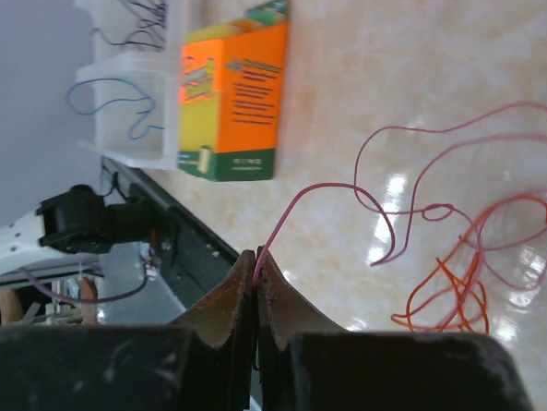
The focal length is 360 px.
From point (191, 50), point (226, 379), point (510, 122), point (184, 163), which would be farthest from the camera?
point (184, 163)

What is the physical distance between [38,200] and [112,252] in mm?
186

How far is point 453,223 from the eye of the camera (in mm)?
218

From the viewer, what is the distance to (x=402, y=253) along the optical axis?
24.5 cm

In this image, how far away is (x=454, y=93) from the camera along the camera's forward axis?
212 millimetres

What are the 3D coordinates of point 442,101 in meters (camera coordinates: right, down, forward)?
(0.101, -0.063, 0.218)

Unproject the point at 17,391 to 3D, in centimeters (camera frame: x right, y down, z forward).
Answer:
(-2.1, 1.6, 2.9)

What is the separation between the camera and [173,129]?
416 mm

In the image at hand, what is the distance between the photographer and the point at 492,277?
0.667ft

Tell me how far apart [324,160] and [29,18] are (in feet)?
2.153

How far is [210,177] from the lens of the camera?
0.304 meters

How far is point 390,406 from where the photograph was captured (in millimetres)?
30

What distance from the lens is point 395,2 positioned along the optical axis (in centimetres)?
23.6

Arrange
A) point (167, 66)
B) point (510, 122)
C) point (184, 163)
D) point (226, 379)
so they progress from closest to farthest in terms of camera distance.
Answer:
point (226, 379) < point (510, 122) < point (184, 163) < point (167, 66)

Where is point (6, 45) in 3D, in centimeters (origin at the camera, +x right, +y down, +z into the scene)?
(-47.4, -28.4, 62.6)

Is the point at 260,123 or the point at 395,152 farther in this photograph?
the point at 260,123

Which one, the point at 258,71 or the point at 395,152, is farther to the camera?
the point at 258,71

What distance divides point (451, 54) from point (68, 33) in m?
0.719

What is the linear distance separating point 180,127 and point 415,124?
21.1cm

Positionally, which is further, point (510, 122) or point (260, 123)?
point (260, 123)

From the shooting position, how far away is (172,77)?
0.406 m

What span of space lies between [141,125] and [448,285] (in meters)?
0.471

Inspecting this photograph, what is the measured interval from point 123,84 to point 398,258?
17.67 inches
